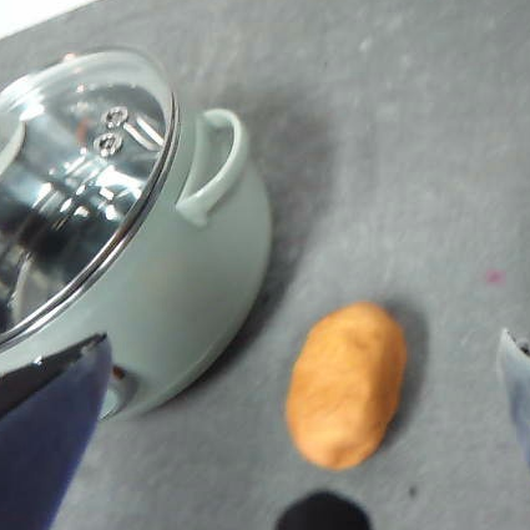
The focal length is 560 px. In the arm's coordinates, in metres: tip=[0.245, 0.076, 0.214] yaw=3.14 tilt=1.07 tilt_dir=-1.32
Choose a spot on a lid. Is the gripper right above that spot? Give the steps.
Lid: at (36, 185)
Going straight down, the gripper lands at: (481, 518)
Error right in the picture: about -0.286 m
Error up in the picture: about 0.241 m
Picture right, in the arm's axes = (cos(yaw), sin(yaw)) = (cos(3.14), sin(3.14)) = (-1.000, 0.002)
Picture up, in the arm's axes = (-sin(yaw), cos(yaw)) = (-0.002, -1.000)
Move = error right * picture right + error up * picture up = -0.286 * (-1.000, 0.002) + 0.241 * (-0.002, -1.000) = (0.286, -0.242) m
Target = tip + move = (0.245, 0.076) + (0.286, -0.242) = (0.531, -0.166) m
Length of the move = sqrt(0.286^2 + (-0.242)^2) = 0.375 m
Lined up (within 0.02 m)? 0.375 >= 0.02, so no
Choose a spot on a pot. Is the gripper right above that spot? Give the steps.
Pot: at (86, 207)
Going straight down, the gripper lands at: (481, 518)
Error right in the picture: about -0.256 m
Error up in the picture: about 0.228 m
Picture right, in the arm's axes = (cos(yaw), sin(yaw)) = (cos(3.14), sin(3.14)) = (-1.000, 0.002)
Picture up, in the arm's axes = (-sin(yaw), cos(yaw)) = (-0.002, -1.000)
Move = error right * picture right + error up * picture up = -0.256 * (-1.000, 0.002) + 0.228 * (-0.002, -1.000) = (0.256, -0.229) m
Target = tip + move = (0.245, 0.076) + (0.256, -0.229) = (0.501, -0.153) m
Length of the move = sqrt(0.256^2 + (-0.229)^2) = 0.343 m
Lined up (within 0.02 m)? 0.343 >= 0.02, so no
